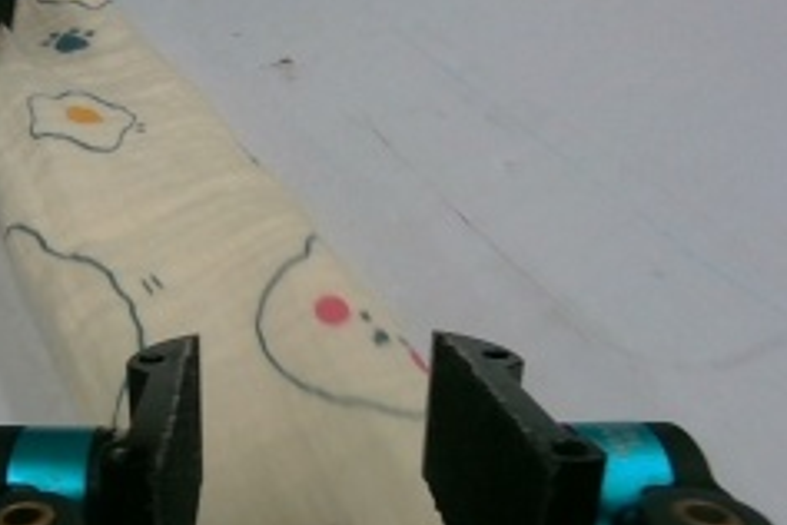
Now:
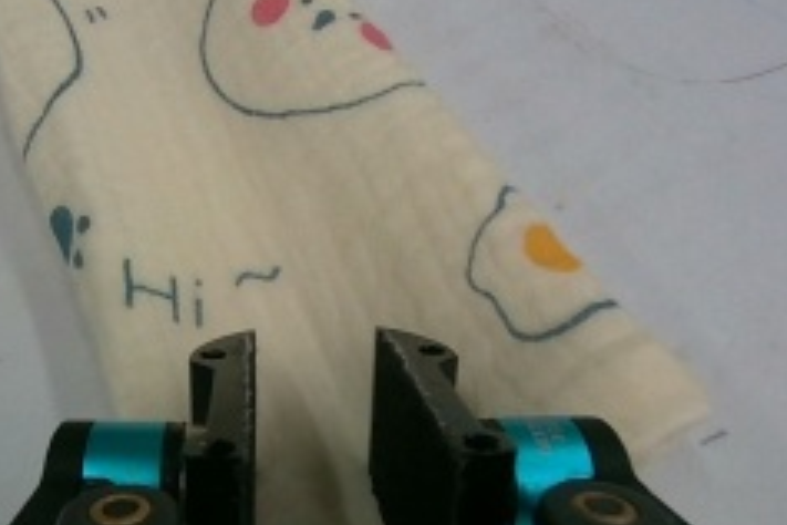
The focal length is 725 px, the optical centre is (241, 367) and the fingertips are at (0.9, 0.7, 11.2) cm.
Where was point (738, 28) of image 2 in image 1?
[721, 309]
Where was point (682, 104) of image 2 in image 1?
[678, 393]
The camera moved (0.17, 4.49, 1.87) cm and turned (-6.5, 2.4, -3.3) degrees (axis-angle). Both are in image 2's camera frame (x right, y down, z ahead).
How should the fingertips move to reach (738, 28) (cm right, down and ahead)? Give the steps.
In image 1: (721, 309)
Lens distortion: small
With the camera's turn undone = (721, 309) rotated by (6.5, -2.4, 3.3) degrees = (689, 255)
Parallax in y = 255 - 28 = 227 px
Pixels from centre = 255 - 367 = -112 px
Depth = (focal length * move down - pixels from centre * move ahead) / parallax = (725 * 4.49 - (-112) * 1.87) / 227 = (3255.25 - (-209.44)) / 227 = 3464.69 / 227 = 15.3 cm
Right of the camera ~ 10.6 cm
Down from the camera ~ -7.3 cm
Offset = (right, down, depth) - fingertips = (10.6, -7.3, 15.3) - (0.9, 0.7, 11.2) = (9.7, -8.0, 4.1) cm
If I closed now, would that point be between the fingertips? no
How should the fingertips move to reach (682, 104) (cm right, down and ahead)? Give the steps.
In image 1: (678, 393)
Lens distortion: small
With the camera's turn undone = (678, 393) rotated by (6.5, -2.4, 3.3) degrees = (638, 335)
Parallax in y = 335 - 104 = 231 px
Pixels from centre = 335 - 367 = -32 px
Depth = (focal length * move down - pixels from centre * move ahead) / parallax = (725 * 4.49 - (-32) * 1.87) / 231 = (3255.25 - (-59.84)) / 231 = 3315.09 / 231 = 14.4 cm
Right of the camera ~ 8.9 cm
Down from the camera ~ -5.3 cm
Offset = (right, down, depth) - fingertips = (8.9, -5.3, 14.4) - (0.9, 0.7, 11.2) = (8.0, -6.0, 3.2) cm
If I closed now, would that point be between the fingertips? no
